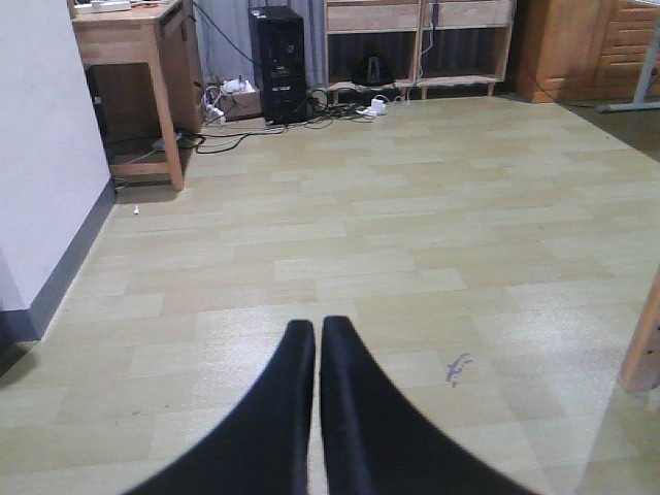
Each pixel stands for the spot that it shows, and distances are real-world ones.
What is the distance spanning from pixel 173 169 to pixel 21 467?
1.351 metres

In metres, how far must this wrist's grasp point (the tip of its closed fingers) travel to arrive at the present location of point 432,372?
1.256

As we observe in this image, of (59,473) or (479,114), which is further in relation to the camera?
(479,114)

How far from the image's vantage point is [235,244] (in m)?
1.849

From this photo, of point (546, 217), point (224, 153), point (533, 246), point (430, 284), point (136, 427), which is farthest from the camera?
point (224, 153)

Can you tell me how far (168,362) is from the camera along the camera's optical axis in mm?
1356

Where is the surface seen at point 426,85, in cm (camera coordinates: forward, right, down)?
(326.4, 69.5, -92.3)

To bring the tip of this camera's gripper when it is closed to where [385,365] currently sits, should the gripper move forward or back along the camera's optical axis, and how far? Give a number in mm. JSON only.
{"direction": "forward", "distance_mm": 1196}

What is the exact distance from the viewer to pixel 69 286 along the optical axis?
1.662 meters

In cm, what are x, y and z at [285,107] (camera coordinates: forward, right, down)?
(293.4, -19.4, -69.9)

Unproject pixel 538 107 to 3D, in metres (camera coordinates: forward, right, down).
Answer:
(3.091, 1.338, -0.733)

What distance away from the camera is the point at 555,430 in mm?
1139

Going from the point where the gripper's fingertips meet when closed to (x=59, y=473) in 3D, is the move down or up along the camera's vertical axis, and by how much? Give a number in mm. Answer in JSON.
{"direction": "down", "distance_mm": 496}

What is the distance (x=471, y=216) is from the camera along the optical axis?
198.4cm

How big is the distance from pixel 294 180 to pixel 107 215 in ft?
2.636

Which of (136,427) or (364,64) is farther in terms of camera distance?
(364,64)

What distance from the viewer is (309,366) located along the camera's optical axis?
9.1 cm

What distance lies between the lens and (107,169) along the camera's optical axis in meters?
2.110

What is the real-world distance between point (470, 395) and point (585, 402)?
0.860ft

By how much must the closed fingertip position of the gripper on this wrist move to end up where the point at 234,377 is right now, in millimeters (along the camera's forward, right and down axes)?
(1180, -215, 354)

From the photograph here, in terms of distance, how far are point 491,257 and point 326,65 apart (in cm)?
191.9

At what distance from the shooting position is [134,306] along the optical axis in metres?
1.563

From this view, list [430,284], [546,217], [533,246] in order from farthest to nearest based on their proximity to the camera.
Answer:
1. [546,217]
2. [533,246]
3. [430,284]

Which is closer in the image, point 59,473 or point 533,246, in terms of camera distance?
point 59,473

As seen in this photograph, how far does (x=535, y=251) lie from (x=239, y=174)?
4.367 feet

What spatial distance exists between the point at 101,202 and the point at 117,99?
1018 millimetres

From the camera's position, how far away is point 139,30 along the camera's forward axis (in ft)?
6.173
